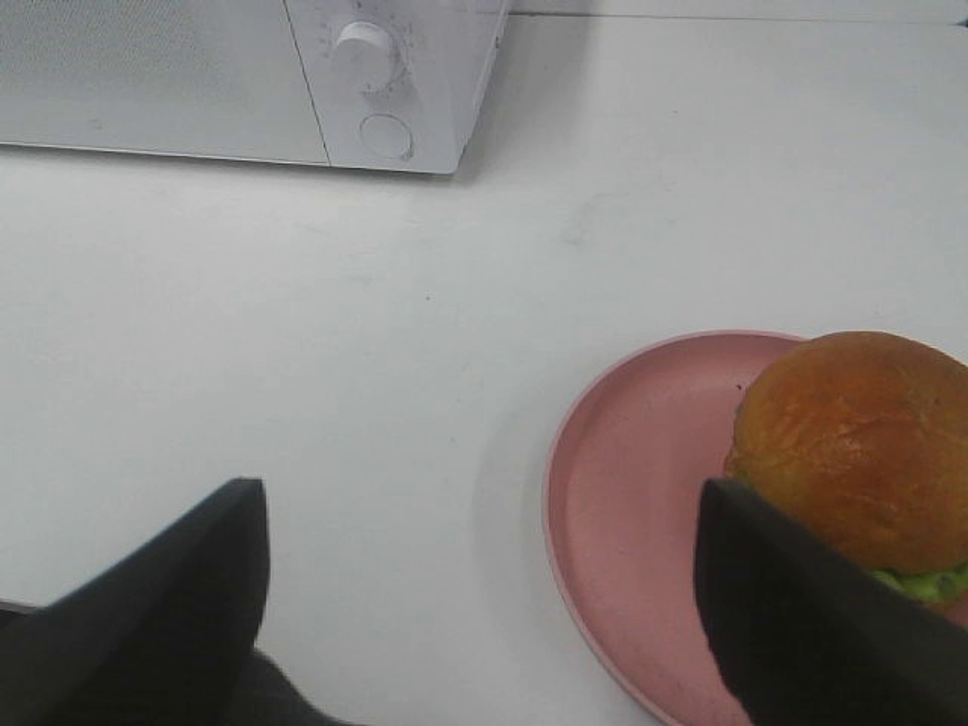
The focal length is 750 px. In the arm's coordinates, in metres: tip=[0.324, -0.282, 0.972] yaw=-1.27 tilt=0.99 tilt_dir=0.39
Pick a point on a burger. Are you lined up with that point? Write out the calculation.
Burger: at (855, 445)
Where the gripper would land if it went straight down: below the image
Error right in the image ~ 0.124 m
Error up in the image ~ 0.086 m
Image right, in the arm's axes = (cos(yaw), sin(yaw)) = (cos(-1.27), sin(-1.27)) = (0.296, -0.955)
Image up, in the arm's axes = (-sin(yaw), cos(yaw)) = (0.955, 0.296)
Move = error right * image right + error up * image up = 0.124 * (0.296, -0.955) + 0.086 * (0.955, 0.296) = (0.119, -0.093) m
Target = tip + move = (0.324, -0.282) + (0.119, -0.093) = (0.443, -0.375) m
Length of the move = sqrt(0.119**2 + (-0.093)**2) = 0.151 m
Lined up (within 0.02 m)? 0.151 >= 0.02, so no
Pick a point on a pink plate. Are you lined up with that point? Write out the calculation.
Pink plate: at (636, 456)
Where the gripper would land if it went straight down: below the image
Error right in the image ~ 0.054 m
Error up in the image ~ 0.129 m
Image right, in the arm's axes = (cos(yaw), sin(yaw)) = (cos(-1.27), sin(-1.27)) = (0.296, -0.955)
Image up, in the arm's axes = (-sin(yaw), cos(yaw)) = (0.955, 0.296)
Move = error right * image right + error up * image up = 0.054 * (0.296, -0.955) + 0.129 * (0.955, 0.296) = (0.139, -0.013) m
Target = tip + move = (0.324, -0.282) + (0.139, -0.013) = (0.463, -0.295) m
Length of the move = sqrt(0.139**2 + (-0.013)**2) = 0.140 m
Lined up (within 0.02 m)? 0.140 >= 0.02, so no
